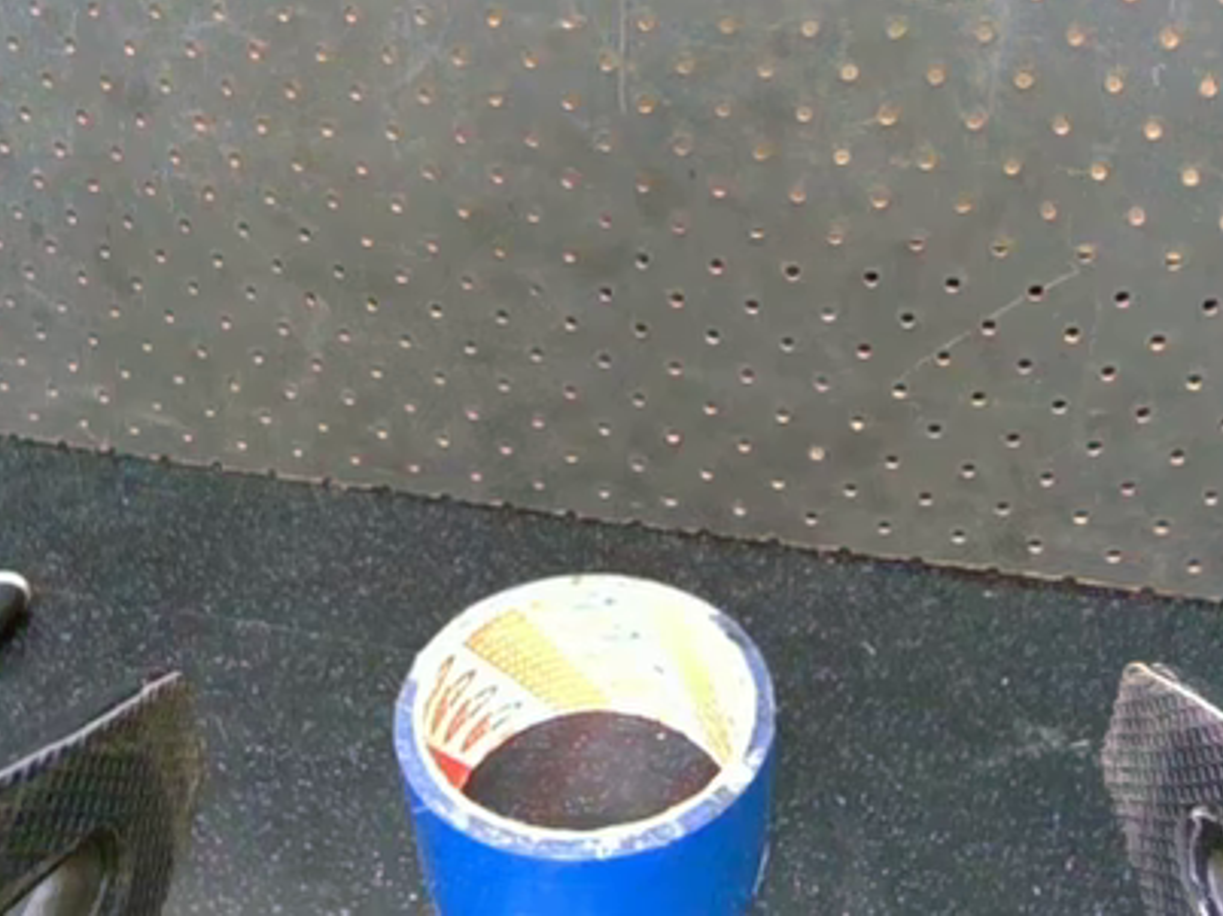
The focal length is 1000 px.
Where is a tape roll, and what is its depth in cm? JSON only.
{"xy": [588, 689], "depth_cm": 29.1}
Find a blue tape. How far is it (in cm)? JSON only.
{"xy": [676, 868], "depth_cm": 21.0}
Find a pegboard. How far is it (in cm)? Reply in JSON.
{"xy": [1014, 226], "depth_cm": 31.3}
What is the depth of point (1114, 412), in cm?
32.5
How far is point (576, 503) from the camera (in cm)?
38.5
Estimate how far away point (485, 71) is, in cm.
33.6
